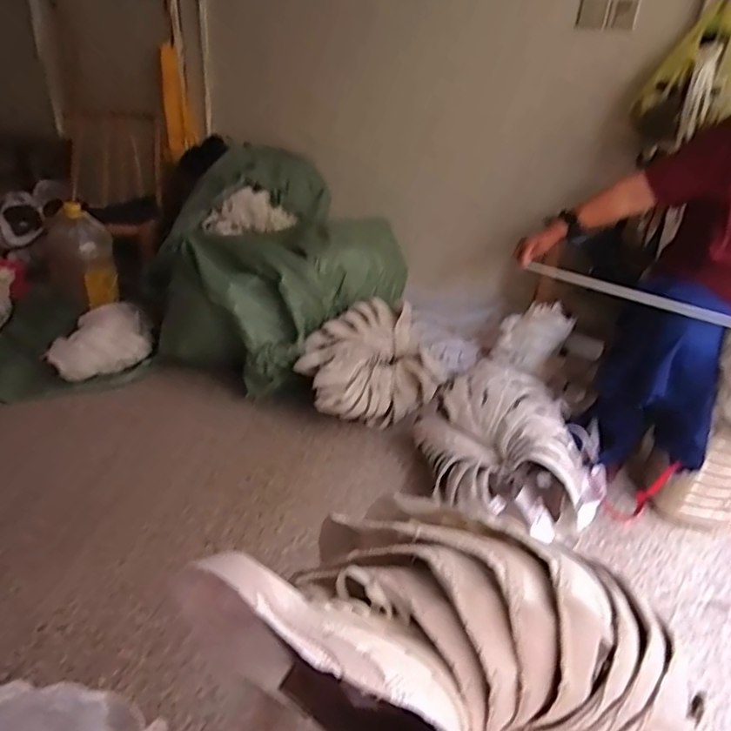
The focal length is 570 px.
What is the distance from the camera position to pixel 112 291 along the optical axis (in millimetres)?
1721

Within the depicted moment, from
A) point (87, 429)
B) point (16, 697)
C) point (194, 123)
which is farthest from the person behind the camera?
point (194, 123)

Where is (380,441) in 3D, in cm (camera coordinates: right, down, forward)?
(4.0, 19.8, 148.0)

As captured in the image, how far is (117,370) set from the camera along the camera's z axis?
5.130 ft

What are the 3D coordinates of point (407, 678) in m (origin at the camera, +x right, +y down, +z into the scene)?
(0.026, 0.191, 0.348)

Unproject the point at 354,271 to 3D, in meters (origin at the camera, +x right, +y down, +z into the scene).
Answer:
(-0.030, -0.258, 1.572)

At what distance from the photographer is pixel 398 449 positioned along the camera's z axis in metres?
1.460

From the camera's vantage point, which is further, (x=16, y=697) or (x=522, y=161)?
(x=522, y=161)

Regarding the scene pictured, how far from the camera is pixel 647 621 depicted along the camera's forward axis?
450 millimetres

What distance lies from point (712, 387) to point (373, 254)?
889mm

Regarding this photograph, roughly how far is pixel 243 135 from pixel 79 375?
3.868ft

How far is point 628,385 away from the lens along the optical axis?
1.295 m

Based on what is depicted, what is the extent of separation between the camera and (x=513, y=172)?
92.64 inches

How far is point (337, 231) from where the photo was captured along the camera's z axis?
5.273ft

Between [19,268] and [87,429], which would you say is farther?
[19,268]

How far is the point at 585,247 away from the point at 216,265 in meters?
1.080

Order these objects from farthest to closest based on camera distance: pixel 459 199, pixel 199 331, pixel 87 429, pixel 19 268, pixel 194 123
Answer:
1. pixel 459 199
2. pixel 194 123
3. pixel 19 268
4. pixel 199 331
5. pixel 87 429

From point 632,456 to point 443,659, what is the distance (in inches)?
48.53

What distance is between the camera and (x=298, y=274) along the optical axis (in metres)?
1.471

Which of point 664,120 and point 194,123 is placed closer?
point 664,120

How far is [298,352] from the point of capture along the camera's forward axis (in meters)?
1.489

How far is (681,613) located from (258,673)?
959 millimetres

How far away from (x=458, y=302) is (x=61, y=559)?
1.915m
